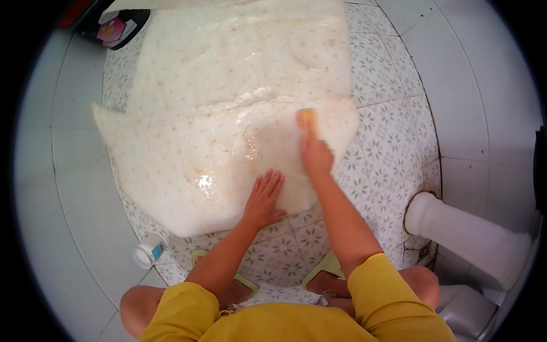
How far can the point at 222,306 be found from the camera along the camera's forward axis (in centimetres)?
37.4

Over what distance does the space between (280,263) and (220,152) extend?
1.354ft

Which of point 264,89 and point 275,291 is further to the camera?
point 275,291

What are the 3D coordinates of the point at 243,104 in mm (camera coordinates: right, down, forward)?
(-103, -176, 434)

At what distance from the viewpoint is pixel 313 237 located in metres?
0.544

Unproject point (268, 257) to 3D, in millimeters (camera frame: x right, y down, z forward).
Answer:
(-46, 291, 536)

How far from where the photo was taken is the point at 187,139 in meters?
0.431

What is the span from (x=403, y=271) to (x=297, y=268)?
388 millimetres

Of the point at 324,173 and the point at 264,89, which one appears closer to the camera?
the point at 324,173

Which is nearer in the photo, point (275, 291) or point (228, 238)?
point (228, 238)

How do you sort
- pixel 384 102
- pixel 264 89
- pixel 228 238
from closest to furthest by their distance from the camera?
pixel 228 238 < pixel 264 89 < pixel 384 102

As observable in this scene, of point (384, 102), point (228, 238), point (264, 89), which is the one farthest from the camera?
point (384, 102)

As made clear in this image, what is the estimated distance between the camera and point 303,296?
1.901 ft

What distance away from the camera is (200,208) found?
1.487ft

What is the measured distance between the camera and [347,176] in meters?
0.532

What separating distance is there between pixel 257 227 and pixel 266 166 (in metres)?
0.162

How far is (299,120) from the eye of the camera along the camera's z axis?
451 mm

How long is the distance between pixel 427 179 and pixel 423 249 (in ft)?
1.419

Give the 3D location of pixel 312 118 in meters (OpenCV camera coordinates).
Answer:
(0.082, -0.141, 0.448)

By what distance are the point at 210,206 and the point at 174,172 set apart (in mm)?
147

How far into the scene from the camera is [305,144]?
0.435m

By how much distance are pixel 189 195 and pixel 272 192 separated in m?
0.240

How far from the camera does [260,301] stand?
561mm
